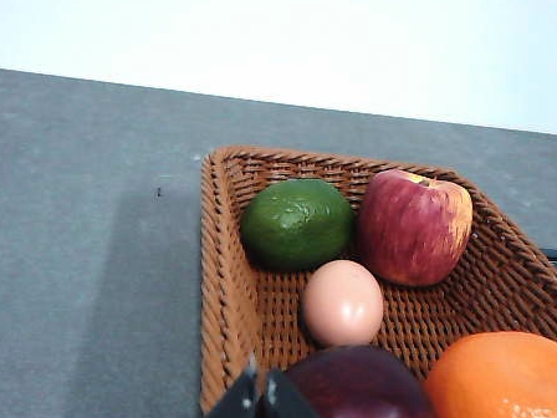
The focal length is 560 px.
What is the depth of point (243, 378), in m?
0.120
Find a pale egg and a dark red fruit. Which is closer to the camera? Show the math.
Pale egg: at (343, 304), depth ≈ 29.1 cm
Dark red fruit: at (374, 413), depth ≈ 19.8 cm
Depths: 19.8 < 29.1
Closer: dark red fruit
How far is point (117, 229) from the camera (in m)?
0.409
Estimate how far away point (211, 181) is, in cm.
35.1
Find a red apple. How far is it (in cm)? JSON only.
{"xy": [414, 227], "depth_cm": 33.8}
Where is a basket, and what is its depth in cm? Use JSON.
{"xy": [226, 291], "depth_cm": 25.1}
